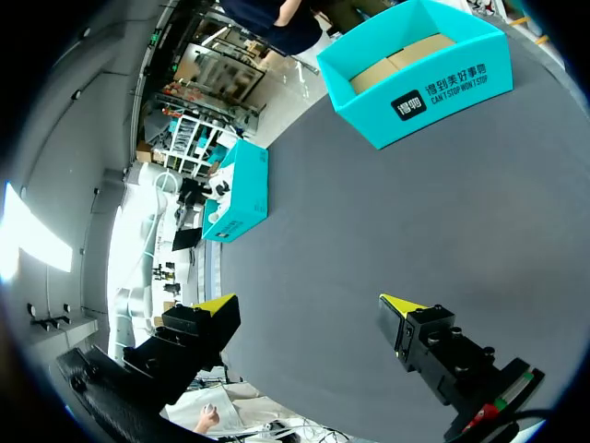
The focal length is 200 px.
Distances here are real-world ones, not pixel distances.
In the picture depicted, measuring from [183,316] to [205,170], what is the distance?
4770 mm

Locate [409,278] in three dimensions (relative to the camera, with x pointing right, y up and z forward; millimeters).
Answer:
(167, -85, 284)

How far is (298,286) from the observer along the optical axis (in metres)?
0.477

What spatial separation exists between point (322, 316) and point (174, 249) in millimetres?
1569

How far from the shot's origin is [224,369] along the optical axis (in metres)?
1.590

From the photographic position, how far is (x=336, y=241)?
41.2cm

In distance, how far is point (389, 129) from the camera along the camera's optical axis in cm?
30.8

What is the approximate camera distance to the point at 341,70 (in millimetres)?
419

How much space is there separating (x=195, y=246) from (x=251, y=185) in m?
1.295

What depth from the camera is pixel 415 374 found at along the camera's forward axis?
22.4 centimetres

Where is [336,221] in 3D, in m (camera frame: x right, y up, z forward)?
(0.060, 0.014, 0.422)

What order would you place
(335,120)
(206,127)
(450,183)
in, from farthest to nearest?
(206,127) > (335,120) > (450,183)

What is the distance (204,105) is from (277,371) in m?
3.538

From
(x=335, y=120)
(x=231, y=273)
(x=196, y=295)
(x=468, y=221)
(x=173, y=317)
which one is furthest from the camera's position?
(x=196, y=295)

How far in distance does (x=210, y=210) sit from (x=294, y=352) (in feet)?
2.356

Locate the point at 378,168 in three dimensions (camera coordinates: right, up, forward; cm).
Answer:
(14.0, 11.9, 36.3)

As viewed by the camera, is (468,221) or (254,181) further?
(254,181)

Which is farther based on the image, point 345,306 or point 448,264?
point 345,306

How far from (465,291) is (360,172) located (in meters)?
0.309

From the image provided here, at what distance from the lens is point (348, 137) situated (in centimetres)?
43.4

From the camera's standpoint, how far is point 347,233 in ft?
1.299

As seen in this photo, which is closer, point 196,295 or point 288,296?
point 288,296

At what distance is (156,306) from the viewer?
3001mm
